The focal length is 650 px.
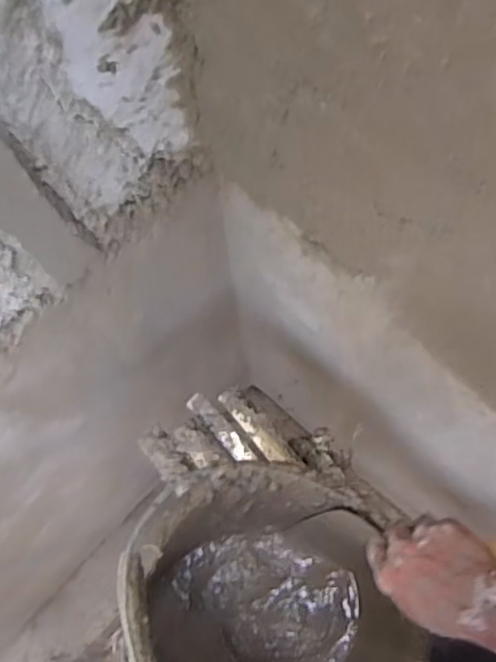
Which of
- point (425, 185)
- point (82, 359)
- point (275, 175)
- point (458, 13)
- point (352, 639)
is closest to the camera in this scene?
point (458, 13)

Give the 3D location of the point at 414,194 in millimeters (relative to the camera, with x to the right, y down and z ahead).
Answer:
(208, -168, 830)

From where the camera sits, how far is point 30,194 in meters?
0.935

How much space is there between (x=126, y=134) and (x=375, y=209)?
1.266ft

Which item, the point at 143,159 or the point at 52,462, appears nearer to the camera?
the point at 143,159

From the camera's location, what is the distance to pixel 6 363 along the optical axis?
1.211 meters

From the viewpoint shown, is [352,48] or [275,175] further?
[275,175]

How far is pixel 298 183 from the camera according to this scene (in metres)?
1.067

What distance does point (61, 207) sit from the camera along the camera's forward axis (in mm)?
1034

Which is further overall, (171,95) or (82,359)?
(82,359)

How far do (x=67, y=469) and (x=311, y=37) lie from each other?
145.6cm

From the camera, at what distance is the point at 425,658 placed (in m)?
0.607

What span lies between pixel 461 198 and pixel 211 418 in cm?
88.8

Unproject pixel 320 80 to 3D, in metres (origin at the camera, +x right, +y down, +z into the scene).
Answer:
(0.087, -0.284, 0.797)

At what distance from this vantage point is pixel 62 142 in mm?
941

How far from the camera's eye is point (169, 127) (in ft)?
3.631

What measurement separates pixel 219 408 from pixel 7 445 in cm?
47.9

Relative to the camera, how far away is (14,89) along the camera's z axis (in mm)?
819

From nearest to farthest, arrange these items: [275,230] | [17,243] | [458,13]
[458,13] < [17,243] < [275,230]

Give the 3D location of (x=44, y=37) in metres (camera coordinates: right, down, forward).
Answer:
(-0.220, -0.316, 0.787)

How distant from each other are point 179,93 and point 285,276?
20.54 inches

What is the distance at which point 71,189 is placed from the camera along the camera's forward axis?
1029 mm

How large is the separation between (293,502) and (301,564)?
0.085 m
